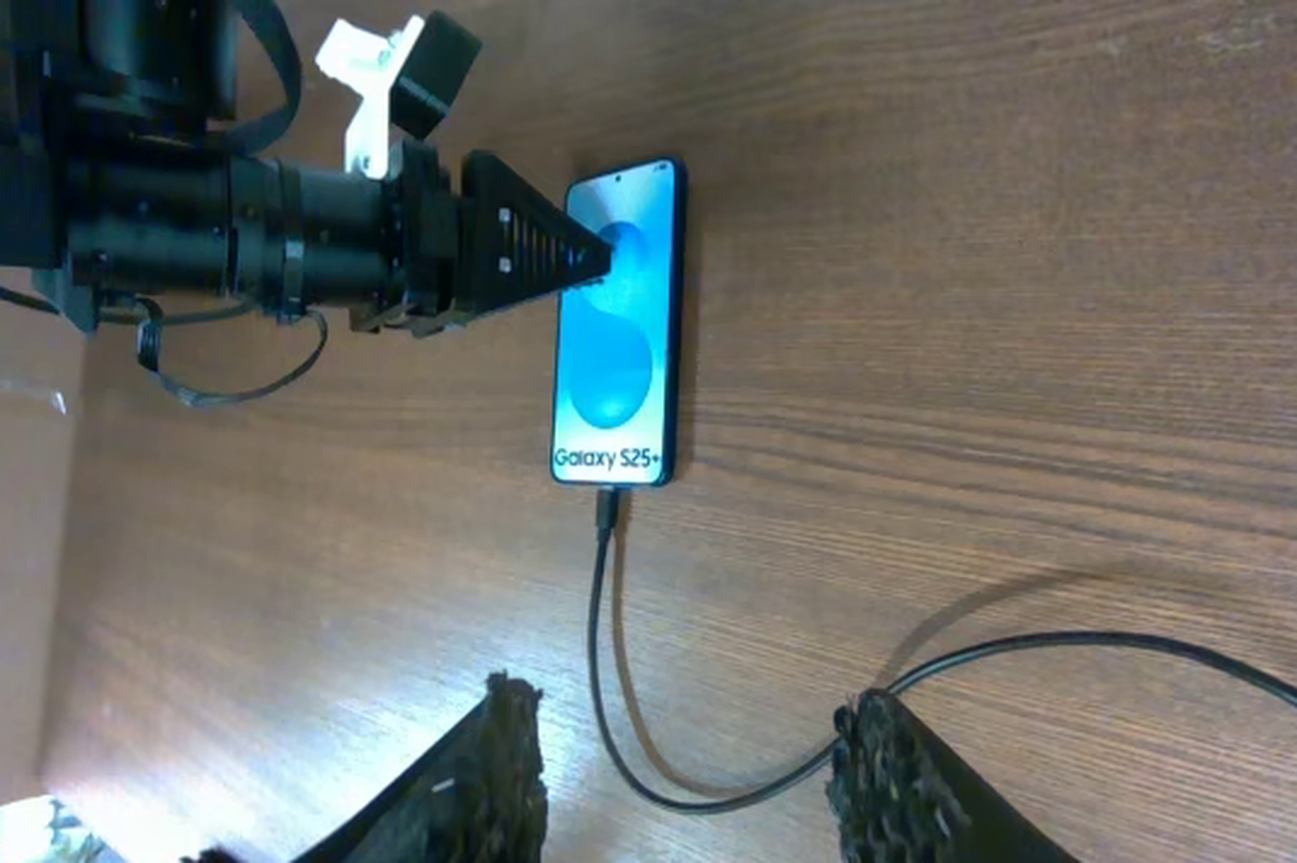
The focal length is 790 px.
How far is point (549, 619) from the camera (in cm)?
41.0
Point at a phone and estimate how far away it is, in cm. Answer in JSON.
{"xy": [619, 323], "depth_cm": 38.9}
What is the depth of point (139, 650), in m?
0.673
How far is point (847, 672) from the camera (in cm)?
31.8
